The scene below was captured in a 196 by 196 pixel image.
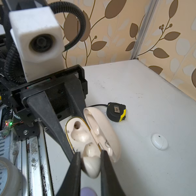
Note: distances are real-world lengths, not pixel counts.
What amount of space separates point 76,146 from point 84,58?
2.211 ft

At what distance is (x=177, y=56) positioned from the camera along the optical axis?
2.131 feet

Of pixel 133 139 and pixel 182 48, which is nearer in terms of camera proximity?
pixel 133 139

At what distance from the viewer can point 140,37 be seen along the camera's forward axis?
31.38 inches

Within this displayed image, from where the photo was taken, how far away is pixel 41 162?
0.292 m

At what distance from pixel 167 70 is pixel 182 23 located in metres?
0.229

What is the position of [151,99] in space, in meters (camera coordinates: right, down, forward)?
(0.250, 0.007, 0.545)

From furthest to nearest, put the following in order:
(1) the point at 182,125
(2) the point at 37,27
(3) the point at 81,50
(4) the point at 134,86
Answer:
(3) the point at 81,50 → (4) the point at 134,86 → (1) the point at 182,125 → (2) the point at 37,27

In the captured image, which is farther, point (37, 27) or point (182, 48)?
point (182, 48)

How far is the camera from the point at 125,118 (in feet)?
1.455

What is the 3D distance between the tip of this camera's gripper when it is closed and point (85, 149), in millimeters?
11

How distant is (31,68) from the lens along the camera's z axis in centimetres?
11.8

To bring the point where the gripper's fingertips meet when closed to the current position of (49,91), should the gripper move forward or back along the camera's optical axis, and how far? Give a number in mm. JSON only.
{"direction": "forward", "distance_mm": 38}

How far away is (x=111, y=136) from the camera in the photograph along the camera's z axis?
0.336ft

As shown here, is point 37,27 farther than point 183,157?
No

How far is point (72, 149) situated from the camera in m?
0.105

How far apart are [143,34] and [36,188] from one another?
93.1cm

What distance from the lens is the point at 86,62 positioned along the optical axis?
0.738 meters

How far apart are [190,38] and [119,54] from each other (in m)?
0.393

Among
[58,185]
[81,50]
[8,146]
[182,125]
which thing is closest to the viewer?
[58,185]

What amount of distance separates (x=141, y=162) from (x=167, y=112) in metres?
0.267

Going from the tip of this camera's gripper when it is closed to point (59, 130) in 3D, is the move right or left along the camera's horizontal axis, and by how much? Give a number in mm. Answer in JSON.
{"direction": "left", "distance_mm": 32}

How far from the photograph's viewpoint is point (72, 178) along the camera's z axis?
6.6 centimetres

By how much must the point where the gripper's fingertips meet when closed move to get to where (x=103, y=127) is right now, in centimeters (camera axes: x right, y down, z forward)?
(1.3, -2.3, 0.9)

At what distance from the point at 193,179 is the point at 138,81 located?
0.429 m

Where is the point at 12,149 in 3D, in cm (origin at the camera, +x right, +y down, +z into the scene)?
(-23.6, 13.3, 29.1)

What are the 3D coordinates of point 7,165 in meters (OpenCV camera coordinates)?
(-0.195, 0.137, 0.228)
